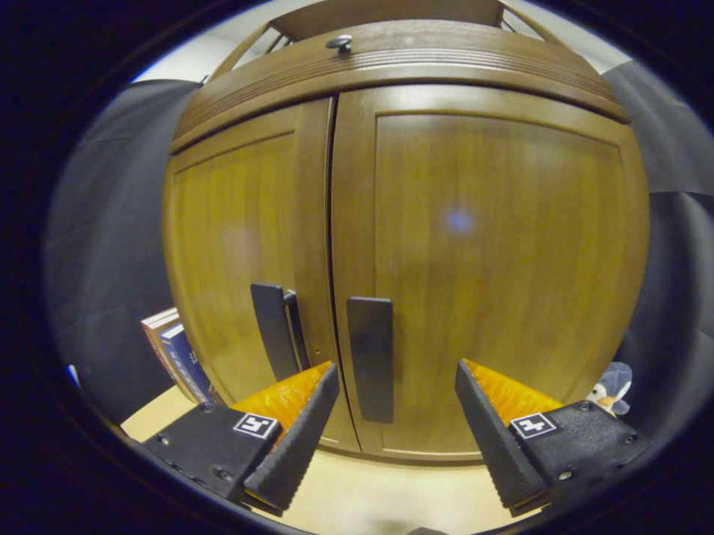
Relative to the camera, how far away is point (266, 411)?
86 millimetres

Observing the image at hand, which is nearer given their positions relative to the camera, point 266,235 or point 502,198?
point 502,198

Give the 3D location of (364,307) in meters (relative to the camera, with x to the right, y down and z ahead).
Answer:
(0.005, 0.036, 0.182)

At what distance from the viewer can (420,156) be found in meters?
0.149

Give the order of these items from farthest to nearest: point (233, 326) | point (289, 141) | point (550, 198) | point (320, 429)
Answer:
1. point (233, 326)
2. point (289, 141)
3. point (550, 198)
4. point (320, 429)

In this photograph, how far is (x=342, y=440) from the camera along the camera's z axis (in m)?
0.272

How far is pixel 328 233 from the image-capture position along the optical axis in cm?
19.1

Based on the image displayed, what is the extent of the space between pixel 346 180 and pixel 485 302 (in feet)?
0.501

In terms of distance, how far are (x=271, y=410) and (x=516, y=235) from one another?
0.197 metres

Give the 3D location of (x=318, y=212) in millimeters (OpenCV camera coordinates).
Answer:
(-32, -51, 187)

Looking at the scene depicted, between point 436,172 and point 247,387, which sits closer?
point 436,172

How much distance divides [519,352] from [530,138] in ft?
0.686

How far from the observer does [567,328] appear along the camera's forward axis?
0.143 metres

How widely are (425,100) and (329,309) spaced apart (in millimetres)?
216

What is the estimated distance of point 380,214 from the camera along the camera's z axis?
170 mm

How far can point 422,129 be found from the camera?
5.66 inches

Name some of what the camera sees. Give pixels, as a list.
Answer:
- knob (340, 43)
- small plush toy (612, 389)

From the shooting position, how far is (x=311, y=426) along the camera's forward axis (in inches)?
3.44
